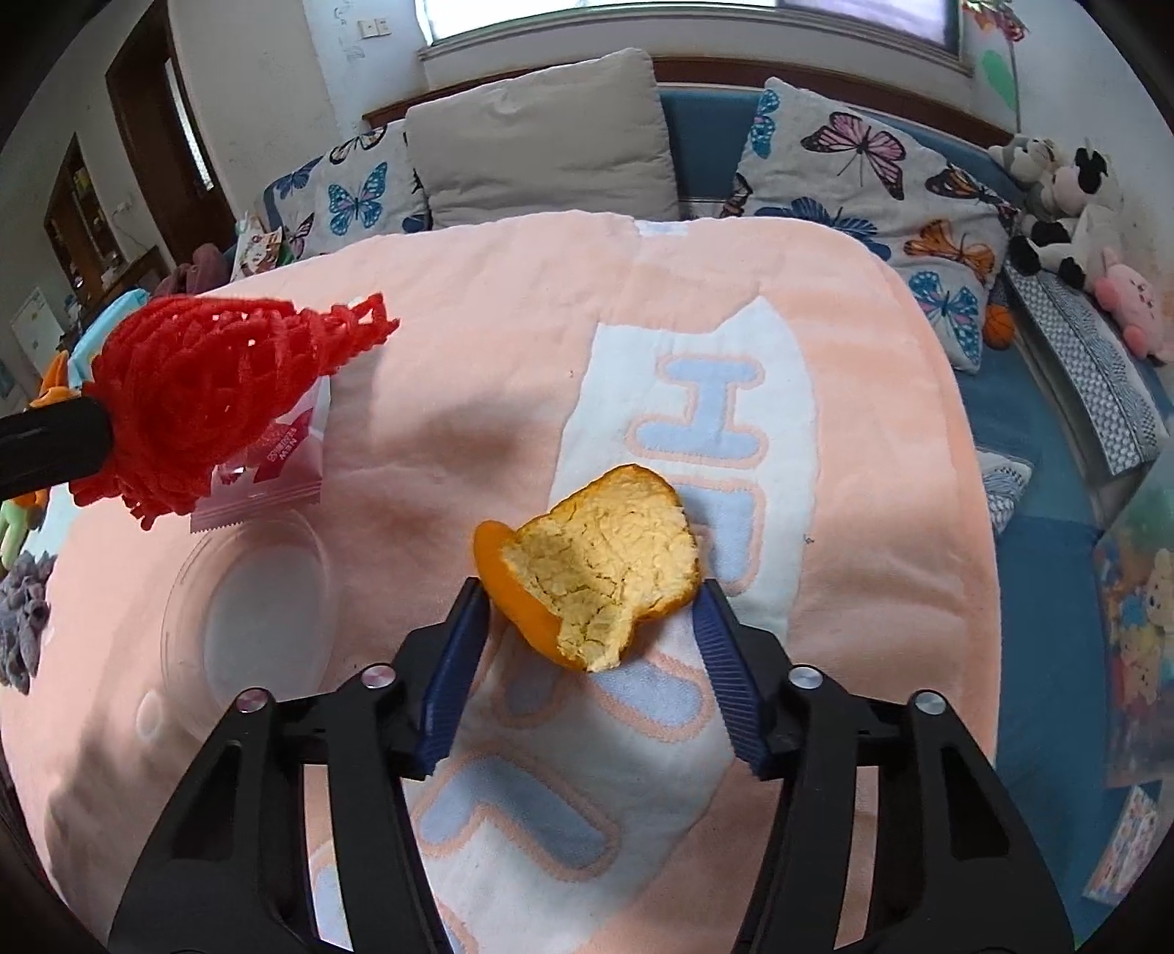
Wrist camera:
1. How wide is the orange peel where the fingers would close on it, in centimetres?
My estimate is 5.4 cm.
2. At what distance from the camera does the orange peel appear, in centimetres?
Approximately 11.5 cm.
